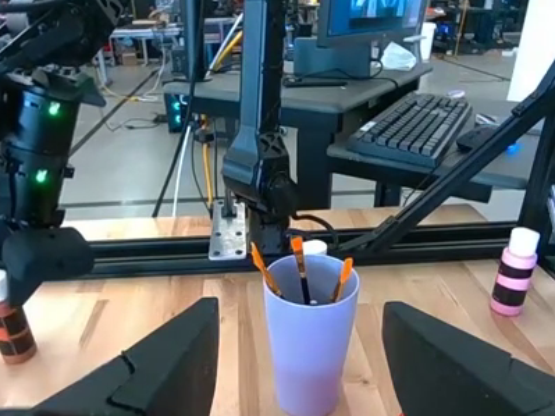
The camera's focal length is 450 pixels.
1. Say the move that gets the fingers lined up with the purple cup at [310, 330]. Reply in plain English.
The move is 2.7 centimeters to the right and 12.7 centimeters down.
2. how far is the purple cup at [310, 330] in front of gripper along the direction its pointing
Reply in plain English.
Estimated 20.3 centimeters.
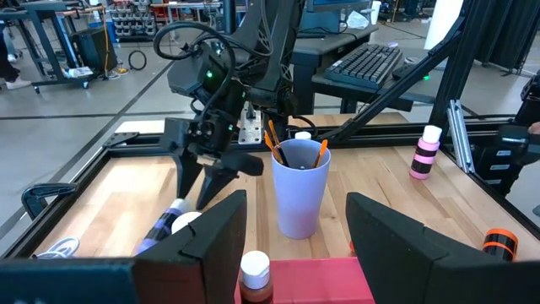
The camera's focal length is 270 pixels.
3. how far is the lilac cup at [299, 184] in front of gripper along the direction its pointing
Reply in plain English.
Estimated 21.1 centimeters.
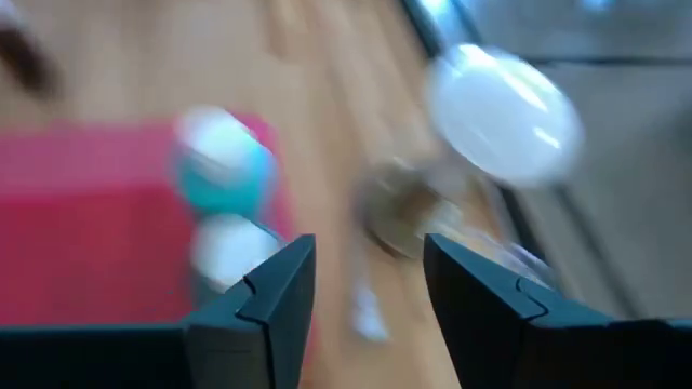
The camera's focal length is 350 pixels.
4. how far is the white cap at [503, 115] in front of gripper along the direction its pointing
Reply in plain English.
Estimated 10.9 centimeters.
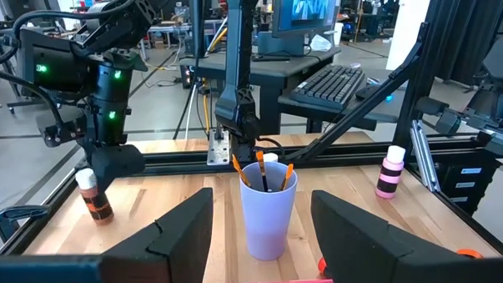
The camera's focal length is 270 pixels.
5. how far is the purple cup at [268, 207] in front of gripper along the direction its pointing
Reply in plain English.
Estimated 20.3 centimeters.
